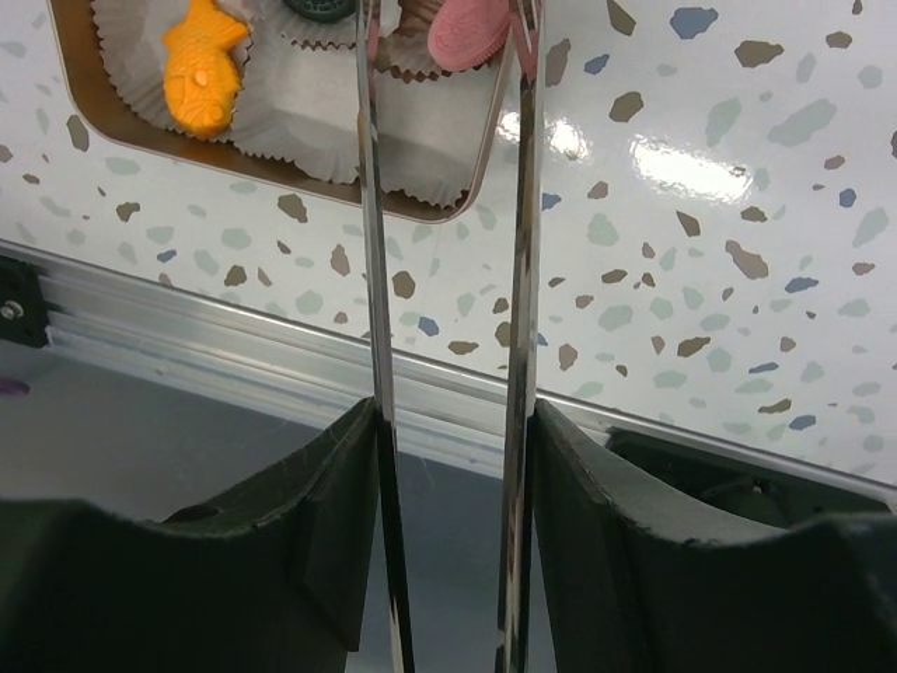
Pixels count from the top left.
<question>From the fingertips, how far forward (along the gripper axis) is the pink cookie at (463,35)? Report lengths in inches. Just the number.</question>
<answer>6.1</answer>
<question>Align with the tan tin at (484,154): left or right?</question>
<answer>right</answer>
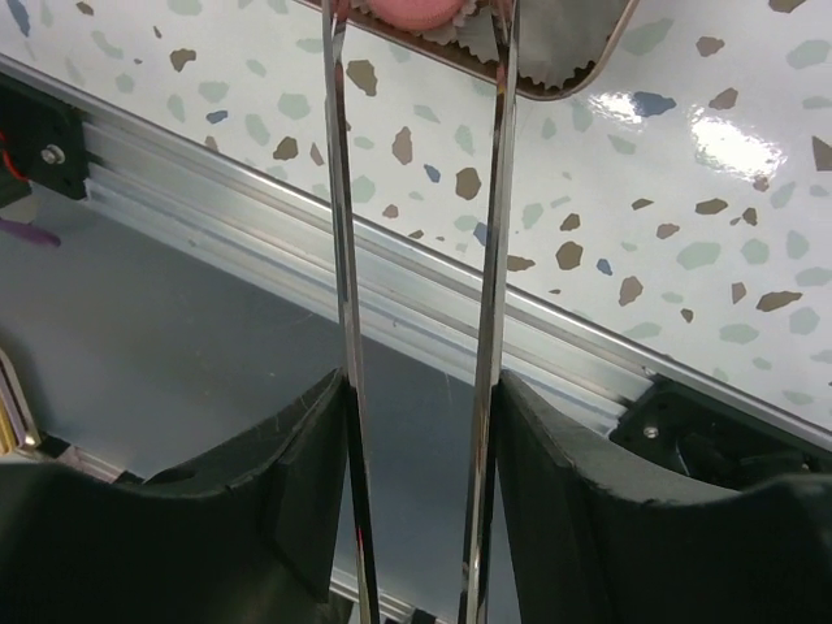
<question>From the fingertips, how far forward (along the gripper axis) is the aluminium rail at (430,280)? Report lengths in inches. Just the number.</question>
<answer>5.9</answer>
